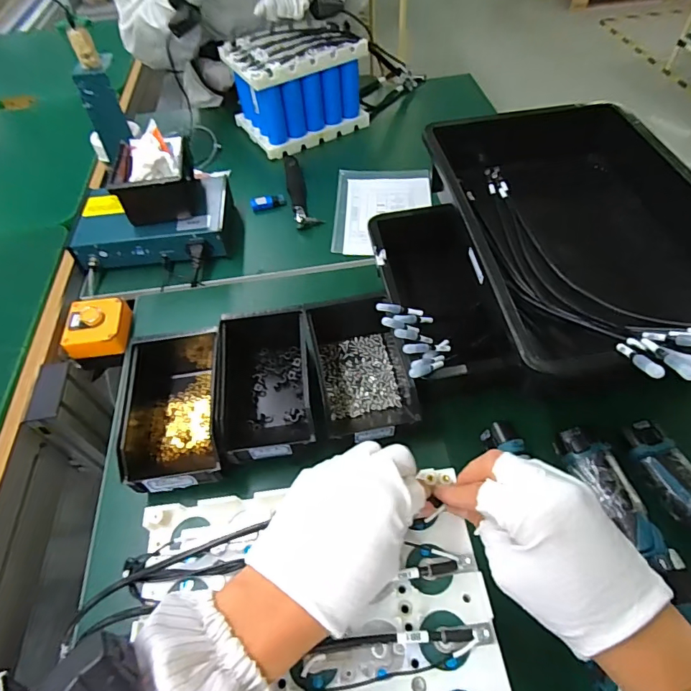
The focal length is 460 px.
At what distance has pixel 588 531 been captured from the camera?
0.263 metres

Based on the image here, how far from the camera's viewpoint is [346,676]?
0.936ft

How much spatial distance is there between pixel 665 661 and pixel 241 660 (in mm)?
224

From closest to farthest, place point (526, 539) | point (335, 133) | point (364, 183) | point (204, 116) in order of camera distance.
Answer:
point (526, 539)
point (364, 183)
point (335, 133)
point (204, 116)

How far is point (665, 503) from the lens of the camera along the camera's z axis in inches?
17.88

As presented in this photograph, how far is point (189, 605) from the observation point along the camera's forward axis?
25.6 cm

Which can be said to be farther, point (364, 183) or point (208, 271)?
point (364, 183)

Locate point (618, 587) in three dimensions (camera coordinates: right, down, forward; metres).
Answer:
(0.151, 0.134, 0.254)

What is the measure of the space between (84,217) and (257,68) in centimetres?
40.5

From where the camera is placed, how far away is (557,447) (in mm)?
506

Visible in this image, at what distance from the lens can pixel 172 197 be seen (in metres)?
0.700

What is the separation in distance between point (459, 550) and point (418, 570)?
0.034 meters

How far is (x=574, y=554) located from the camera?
0.257m

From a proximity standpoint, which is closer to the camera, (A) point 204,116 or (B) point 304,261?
(B) point 304,261

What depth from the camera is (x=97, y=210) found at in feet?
2.403

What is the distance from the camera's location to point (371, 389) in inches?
22.48

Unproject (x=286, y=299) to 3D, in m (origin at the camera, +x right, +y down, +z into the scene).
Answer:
(-0.092, -0.072, 0.713)

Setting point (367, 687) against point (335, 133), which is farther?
point (335, 133)

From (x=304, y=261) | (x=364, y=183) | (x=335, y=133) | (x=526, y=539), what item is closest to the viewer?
(x=526, y=539)

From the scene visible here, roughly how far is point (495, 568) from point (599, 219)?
57.3 centimetres

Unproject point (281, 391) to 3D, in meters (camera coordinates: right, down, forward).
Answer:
(-0.081, 0.058, 0.579)

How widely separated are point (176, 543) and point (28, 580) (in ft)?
1.036
